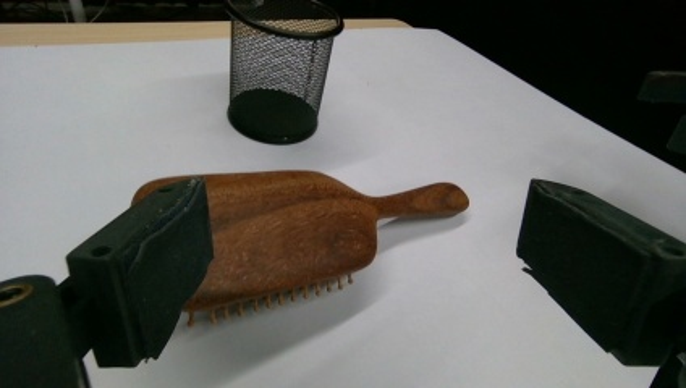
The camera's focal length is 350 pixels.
nearest to cam (the surface at (491,228)|the surface at (167,47))	surface at (491,228)
the surface at (194,130) z-depth (centimeters)	29.4
farther item, the surface at (622,257) vs the surface at (280,133)	surface at (280,133)
the surface at (437,246) z distance from camera (centimeters)	26.5
the surface at (73,183) distance to camera (centimeters)	22.8
